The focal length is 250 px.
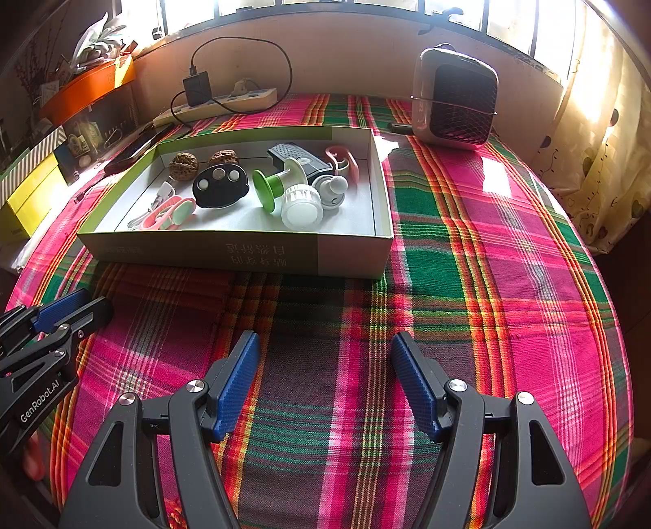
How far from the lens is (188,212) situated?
174mm

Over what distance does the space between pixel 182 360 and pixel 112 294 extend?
0.298ft

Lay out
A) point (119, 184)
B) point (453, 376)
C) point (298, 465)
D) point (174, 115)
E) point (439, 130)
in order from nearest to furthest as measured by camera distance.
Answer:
point (298, 465) → point (453, 376) → point (119, 184) → point (439, 130) → point (174, 115)

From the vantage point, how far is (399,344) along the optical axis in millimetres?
106

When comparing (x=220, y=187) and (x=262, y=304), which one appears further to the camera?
(x=220, y=187)

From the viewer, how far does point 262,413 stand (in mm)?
102

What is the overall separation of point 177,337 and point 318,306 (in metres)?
0.085

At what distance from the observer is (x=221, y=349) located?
0.395 ft

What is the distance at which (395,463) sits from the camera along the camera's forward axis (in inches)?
3.40

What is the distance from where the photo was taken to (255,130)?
0.209m

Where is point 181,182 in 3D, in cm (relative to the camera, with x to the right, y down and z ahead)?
(-14.6, -9.3, 21.5)

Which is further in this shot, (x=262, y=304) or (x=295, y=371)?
(x=262, y=304)

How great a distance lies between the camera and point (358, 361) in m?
0.118

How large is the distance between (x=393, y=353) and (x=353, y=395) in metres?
0.028

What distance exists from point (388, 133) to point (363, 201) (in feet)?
0.561

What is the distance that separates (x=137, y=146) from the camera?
0.288 m

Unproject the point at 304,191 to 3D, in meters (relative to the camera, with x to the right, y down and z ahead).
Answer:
(-0.012, -0.052, 0.154)

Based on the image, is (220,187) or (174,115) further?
(174,115)

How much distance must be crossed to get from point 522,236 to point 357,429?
0.212 metres

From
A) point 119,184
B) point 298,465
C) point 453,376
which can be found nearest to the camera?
point 298,465

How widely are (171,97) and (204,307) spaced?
23.90 inches

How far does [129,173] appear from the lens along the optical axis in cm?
18.3

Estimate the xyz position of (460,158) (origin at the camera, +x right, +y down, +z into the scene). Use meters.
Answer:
(0.173, -0.145, 0.258)
